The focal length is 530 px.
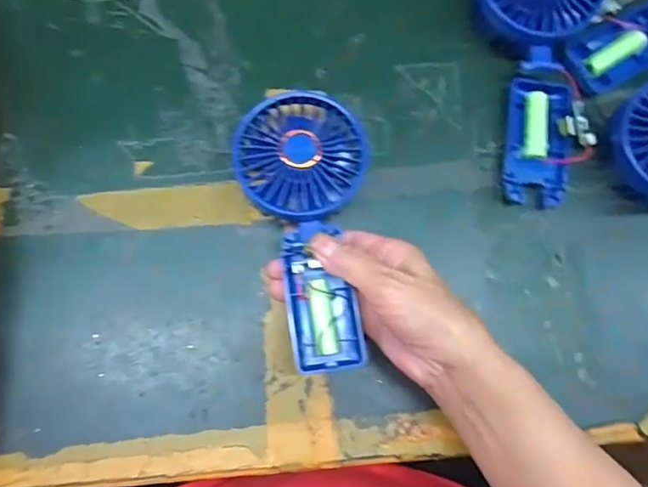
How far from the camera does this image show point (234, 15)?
1.357ft

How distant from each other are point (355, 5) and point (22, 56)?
0.831 feet

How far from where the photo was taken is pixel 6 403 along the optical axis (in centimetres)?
34.6

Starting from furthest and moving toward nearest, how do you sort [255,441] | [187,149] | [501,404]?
[187,149], [255,441], [501,404]

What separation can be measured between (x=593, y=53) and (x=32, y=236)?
432 mm

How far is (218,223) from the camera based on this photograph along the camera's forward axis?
380 millimetres

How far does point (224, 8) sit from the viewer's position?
0.414 m

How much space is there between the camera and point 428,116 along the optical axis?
403 millimetres

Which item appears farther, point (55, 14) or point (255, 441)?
point (55, 14)

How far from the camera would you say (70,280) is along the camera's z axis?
363 millimetres

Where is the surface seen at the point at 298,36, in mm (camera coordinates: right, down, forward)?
(-21, -158, 412)

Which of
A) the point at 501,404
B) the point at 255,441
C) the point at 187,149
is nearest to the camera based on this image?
the point at 501,404

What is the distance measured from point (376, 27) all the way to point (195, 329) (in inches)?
10.42

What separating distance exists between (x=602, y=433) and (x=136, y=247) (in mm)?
349

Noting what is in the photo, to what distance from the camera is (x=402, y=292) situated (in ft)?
1.005

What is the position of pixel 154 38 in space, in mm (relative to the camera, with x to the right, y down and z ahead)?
(-130, -156, 404)

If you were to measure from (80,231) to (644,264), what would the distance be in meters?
0.403

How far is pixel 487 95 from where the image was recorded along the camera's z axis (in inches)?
16.46

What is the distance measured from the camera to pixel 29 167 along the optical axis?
1.235 ft

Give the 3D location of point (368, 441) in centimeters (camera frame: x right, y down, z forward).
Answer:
(2.9, 13.3, 35.9)

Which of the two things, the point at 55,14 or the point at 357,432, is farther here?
the point at 55,14

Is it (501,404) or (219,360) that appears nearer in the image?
(501,404)

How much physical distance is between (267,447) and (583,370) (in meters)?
0.225
